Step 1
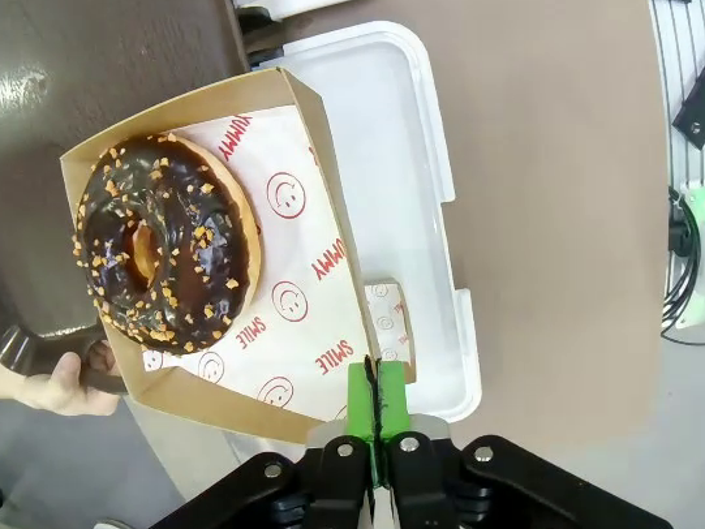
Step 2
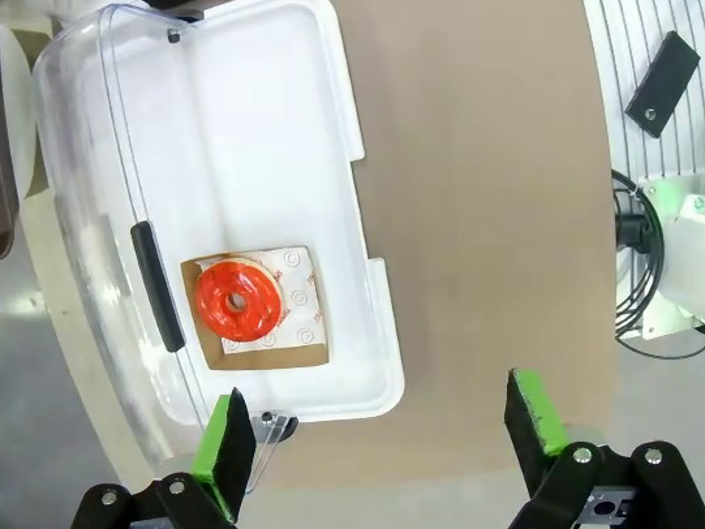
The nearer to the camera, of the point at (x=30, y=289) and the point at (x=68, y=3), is the point at (x=68, y=3).
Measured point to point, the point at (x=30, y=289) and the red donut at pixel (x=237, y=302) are 65.7 inches apart.
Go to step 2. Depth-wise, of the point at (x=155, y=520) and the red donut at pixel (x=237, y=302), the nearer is the point at (x=155, y=520).
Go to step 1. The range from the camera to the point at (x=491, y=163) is 17.9 inches.
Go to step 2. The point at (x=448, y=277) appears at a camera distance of 19.2 inches.
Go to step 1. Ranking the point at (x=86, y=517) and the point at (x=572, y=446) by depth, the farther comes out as the point at (x=86, y=517).
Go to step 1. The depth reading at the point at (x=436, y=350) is 21.3 inches.
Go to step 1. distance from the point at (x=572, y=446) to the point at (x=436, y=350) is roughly 11.3 inches
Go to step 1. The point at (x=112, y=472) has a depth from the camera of 85.2 inches.
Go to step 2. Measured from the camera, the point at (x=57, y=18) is 16.4 inches away.
